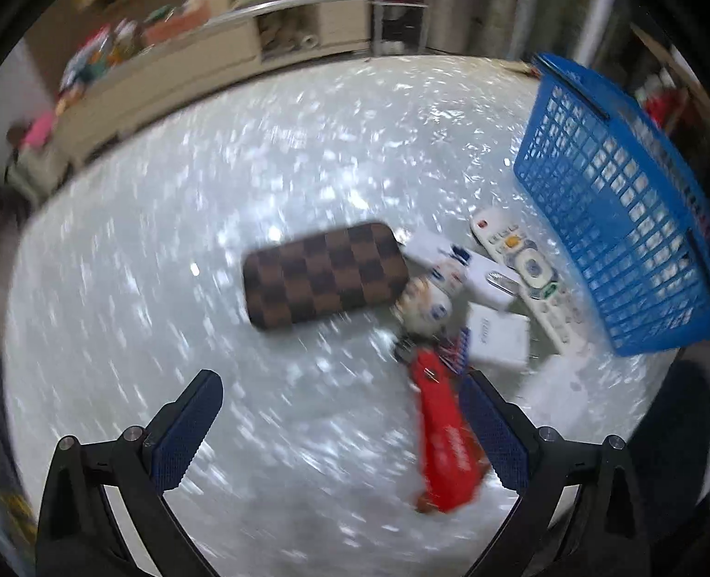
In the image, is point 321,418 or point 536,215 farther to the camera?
point 536,215

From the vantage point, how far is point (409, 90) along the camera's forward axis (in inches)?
13.69

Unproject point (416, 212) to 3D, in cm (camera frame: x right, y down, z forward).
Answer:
(5.8, -7.2, 25.8)

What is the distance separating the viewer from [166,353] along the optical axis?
0.205 m

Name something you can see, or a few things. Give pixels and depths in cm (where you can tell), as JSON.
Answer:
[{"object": "white remote", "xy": [527, 271], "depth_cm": 20.3}, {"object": "red strap", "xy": [444, 442], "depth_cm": 14.5}, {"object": "brown checkered case", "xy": [324, 274], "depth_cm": 20.2}, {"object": "white tube", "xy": [467, 271], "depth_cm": 20.0}, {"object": "white charger", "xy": [499, 336], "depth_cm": 18.5}, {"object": "long cabinet", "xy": [204, 63]}]

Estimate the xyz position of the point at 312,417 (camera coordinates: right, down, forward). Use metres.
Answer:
(-0.030, 0.094, 0.191)

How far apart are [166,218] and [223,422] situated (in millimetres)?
224

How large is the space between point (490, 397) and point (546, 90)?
0.787 ft

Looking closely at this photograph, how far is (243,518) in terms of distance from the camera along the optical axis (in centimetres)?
15.5

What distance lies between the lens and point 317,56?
1.193 metres

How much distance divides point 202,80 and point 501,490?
5.694 ft

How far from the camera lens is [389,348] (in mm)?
211

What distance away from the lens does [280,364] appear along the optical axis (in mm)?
205

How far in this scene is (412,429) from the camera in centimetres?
18.7

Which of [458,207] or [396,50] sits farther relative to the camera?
[396,50]

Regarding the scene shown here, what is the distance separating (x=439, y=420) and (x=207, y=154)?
37.0 centimetres

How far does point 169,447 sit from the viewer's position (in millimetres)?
59

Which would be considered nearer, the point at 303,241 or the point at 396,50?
the point at 303,241
